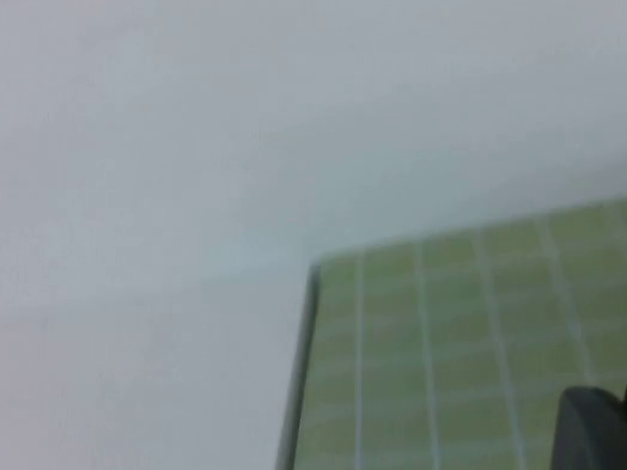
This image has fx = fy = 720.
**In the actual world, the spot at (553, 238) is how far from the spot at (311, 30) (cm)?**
24.8

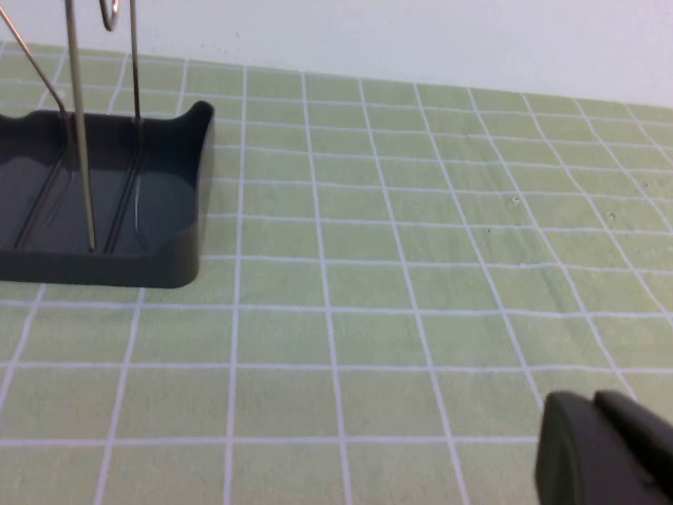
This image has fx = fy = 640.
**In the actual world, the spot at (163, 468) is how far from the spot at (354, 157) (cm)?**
27.6

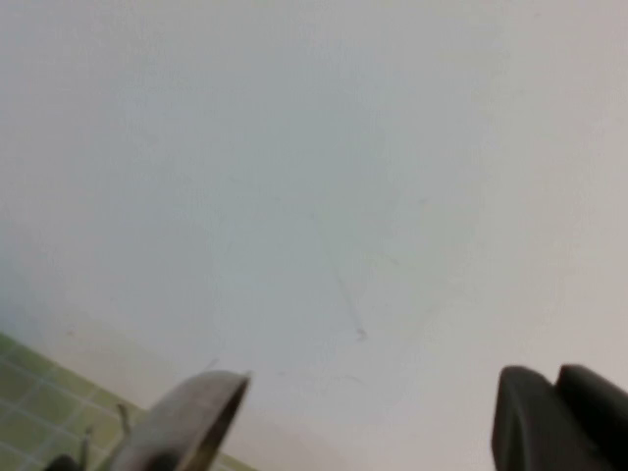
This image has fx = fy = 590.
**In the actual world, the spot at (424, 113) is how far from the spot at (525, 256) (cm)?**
13.3

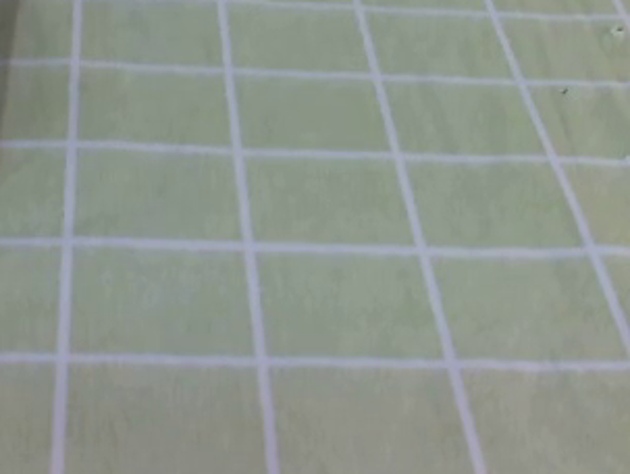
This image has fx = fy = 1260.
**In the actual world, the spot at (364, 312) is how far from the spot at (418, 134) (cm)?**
8.2

